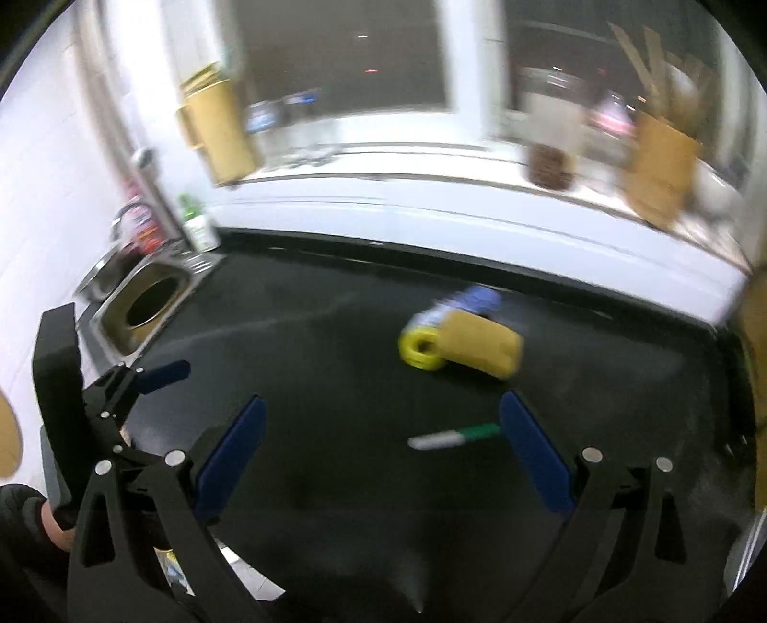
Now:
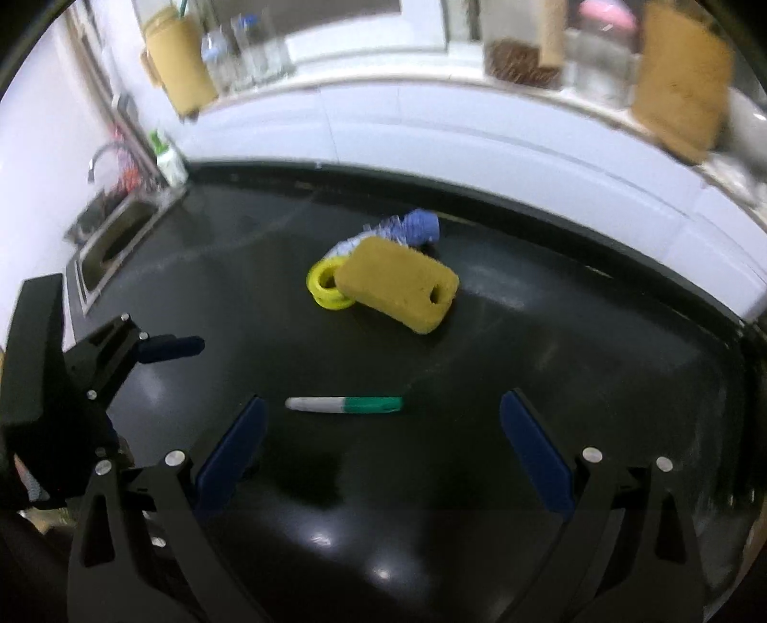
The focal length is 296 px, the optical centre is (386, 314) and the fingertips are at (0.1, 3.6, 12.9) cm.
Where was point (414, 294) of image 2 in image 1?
[495, 352]
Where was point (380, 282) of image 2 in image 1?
[469, 345]
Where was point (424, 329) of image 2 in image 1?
[505, 377]
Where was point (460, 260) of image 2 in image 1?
[514, 322]
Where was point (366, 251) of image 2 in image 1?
[454, 322]
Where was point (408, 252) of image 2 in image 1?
[484, 320]
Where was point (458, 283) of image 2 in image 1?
[523, 341]
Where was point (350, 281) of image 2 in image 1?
[445, 345]
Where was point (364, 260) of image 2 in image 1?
[453, 329]
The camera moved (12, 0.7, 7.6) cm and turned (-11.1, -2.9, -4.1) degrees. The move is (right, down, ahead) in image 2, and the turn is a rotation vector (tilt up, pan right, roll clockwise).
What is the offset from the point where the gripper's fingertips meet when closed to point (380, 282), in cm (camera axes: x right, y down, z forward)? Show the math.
Match in image 1: (469, 345)
Lens distortion: small
Corrected for the turn = (469, 345) rotated by (11.1, 2.9, 4.1) degrees = (485, 294)
Disparity in x = 485 - 380 = 105 px
Pixels from centre = 485 - 386 = 99 px
Depth = (focal length * move right - pixels from centre * move ahead) / disparity = (296 * 12 - 99 * 7.6) / 105 = (3552 - 752.4) / 105 = 2799.6 / 105 = 26.7 cm
Right of the camera = (x - centre x) * depth / focal length = (380 - 386) * 26.7 / 296 = -0.5 cm
Down from the camera = (y - centre y) * depth / focal length = (282 - 314) * 26.7 / 296 = -2.9 cm
Offset = (right, down, depth) - fingertips = (-0.5, -2.9, 26.7) - (0.1, 3.6, 12.9) = (-0.6, -6.5, 13.8) cm
Between the fingers? no
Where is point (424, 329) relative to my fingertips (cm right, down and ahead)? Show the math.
Match in image 1: (505, 377)
Lens distortion: too large to triangulate
Depth by eye ~ 25.3 cm
Right of the camera = (x - centre x) * depth / focal length = (424 - 386) * 25.3 / 296 = 3.2 cm
Down from the camera = (y - centre y) * depth / focal length = (329 - 314) * 25.3 / 296 = 1.3 cm
Offset = (right, down, depth) - fingertips = (3.2, 1.3, 25.3) - (0.1, 3.6, 12.9) = (3.1, -2.3, 12.4) cm
Between the fingers? no
